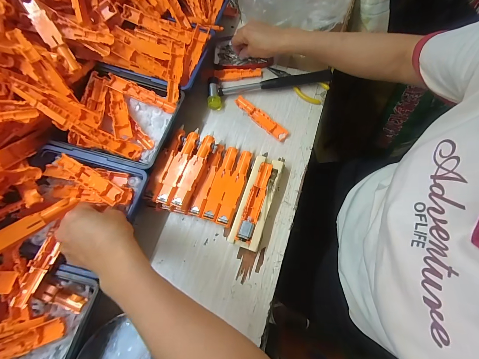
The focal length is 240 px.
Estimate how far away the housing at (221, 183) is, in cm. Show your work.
Edges: (236, 148), (208, 219)
True span across the view ≈ 12.5 cm
Span in the image = sqrt((236 - 208)^2 + (219 - 148)^2) = 76 px
Depth = focal length * true span / span in the image = 240 * 12.5 / 76 = 39.5 cm
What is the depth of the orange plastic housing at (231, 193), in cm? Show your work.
Edges: (247, 151), (222, 225)
True span across the view ≈ 12.6 cm
Span in the image = sqrt((247 - 222)^2 + (225 - 151)^2) = 78 px
Depth = focal length * true span / span in the image = 240 * 12.6 / 78 = 38.8 cm
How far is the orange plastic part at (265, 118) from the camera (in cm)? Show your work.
Edges: (236, 98), (286, 139)
True span across the view ≈ 11.8 cm
Span in the image = sqrt((286 - 236)^2 + (139 - 98)^2) = 65 px
Depth = focal length * true span / span in the image = 240 * 11.8 / 65 = 43.6 cm
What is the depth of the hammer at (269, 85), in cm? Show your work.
Edges: (208, 90), (329, 82)
True span across the view ≈ 23.0 cm
Span in the image = sqrt((329 - 208)^2 + (90 - 82)^2) = 121 px
Depth = focal length * true span / span in the image = 240 * 23.0 / 121 = 45.6 cm
